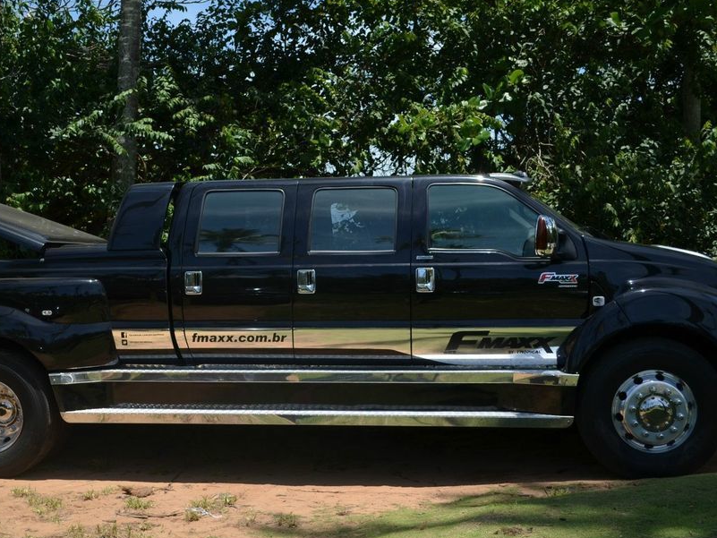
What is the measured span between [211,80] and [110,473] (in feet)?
18.8

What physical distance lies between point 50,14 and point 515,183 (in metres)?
7.00

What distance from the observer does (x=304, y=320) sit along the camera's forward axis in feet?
23.9

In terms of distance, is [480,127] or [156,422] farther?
[480,127]

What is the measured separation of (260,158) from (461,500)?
5.75 meters

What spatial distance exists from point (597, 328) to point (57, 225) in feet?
15.1

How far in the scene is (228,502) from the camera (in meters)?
6.80

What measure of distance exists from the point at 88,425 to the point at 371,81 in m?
5.17

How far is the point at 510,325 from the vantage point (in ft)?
23.6

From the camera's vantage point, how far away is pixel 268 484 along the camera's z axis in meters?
7.40

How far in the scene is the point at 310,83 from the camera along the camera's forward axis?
464 inches

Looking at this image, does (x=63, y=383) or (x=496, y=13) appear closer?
(x=63, y=383)

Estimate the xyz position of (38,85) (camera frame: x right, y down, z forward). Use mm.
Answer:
(-3595, -2064, 11174)

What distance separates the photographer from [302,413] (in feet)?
23.6

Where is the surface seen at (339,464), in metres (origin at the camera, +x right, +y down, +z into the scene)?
(-0.15, 1.55, 8.08)

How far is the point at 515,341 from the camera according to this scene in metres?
7.19

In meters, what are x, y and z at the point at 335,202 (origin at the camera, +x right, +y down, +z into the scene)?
(-0.17, -0.49, 7.54)

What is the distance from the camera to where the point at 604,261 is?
285 inches

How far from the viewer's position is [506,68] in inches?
446

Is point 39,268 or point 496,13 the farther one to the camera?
point 496,13

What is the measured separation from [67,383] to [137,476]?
0.94m
